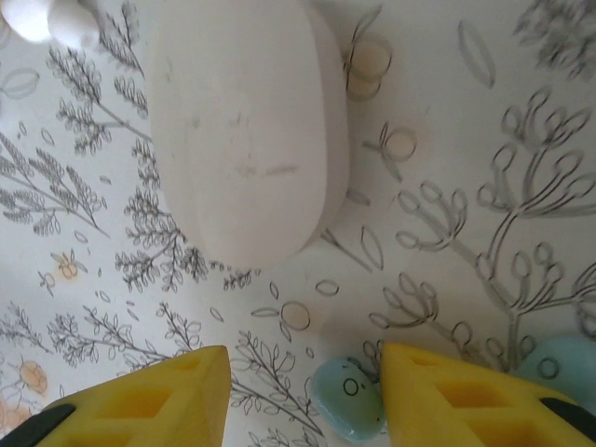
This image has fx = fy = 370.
wrist camera vertical offset from the gripper's centerline to the tiny pale blue oval earbud
Answer in a sentence.

For the arm to point straight at the tiny pale blue oval earbud, its up/down shift in the gripper's own frame is 1 cm down.

For this image, determine the depth of the white pebble-shaped case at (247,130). Answer in a sentence.

The white pebble-shaped case sits 7 cm from the camera.

Which direction, left or right, aligns the end effector with the white pebble-shaped case? Answer in a sentence.

Horizontally, the white pebble-shaped case is offset from the gripper to the left.

